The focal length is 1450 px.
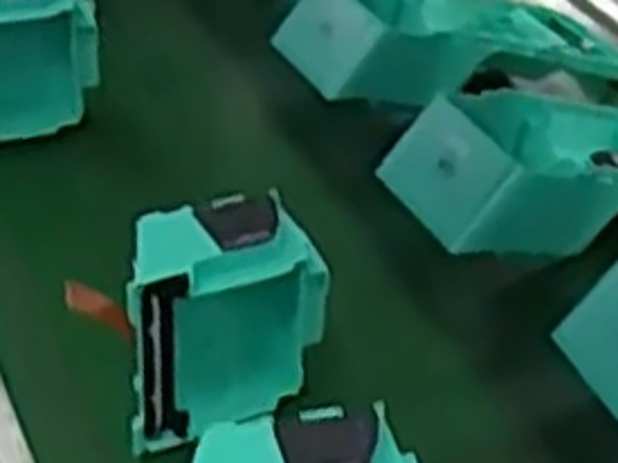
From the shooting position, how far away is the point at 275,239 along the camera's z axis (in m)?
0.497

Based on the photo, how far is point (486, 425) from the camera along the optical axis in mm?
539

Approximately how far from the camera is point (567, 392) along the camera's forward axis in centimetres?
54.4

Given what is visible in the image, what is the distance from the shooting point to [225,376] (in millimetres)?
524

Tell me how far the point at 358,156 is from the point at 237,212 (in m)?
0.180

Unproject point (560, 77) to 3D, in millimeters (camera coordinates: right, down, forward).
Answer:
(133, -81, 765)

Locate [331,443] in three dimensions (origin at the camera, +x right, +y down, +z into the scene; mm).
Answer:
(6, 60, 407)

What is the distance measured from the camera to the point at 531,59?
74.8cm

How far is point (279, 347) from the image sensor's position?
52.8 centimetres

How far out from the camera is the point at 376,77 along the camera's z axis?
72.2 centimetres

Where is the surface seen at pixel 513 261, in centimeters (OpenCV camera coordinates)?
(8.9, 1.3, 62.7)

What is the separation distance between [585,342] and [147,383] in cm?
16.3

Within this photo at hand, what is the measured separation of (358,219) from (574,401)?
0.165m

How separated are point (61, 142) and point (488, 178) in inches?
8.81

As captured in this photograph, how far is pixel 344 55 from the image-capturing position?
711 mm

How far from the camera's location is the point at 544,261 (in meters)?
0.626
